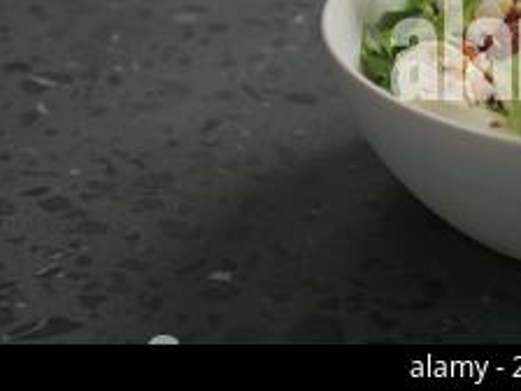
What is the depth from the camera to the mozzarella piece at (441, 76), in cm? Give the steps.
Edge pixels: (390, 81), (492, 86)
Real size across the line of sight ≈ 3.2 cm
Size in pixels = sqrt((492 - 390)^2 + (86 - 81)^2) = 102 px
Focal length ≈ 2280 px
Distance = focal length * real size / size in pixels = 2280 * 3.2 / 102 = 71.5 cm
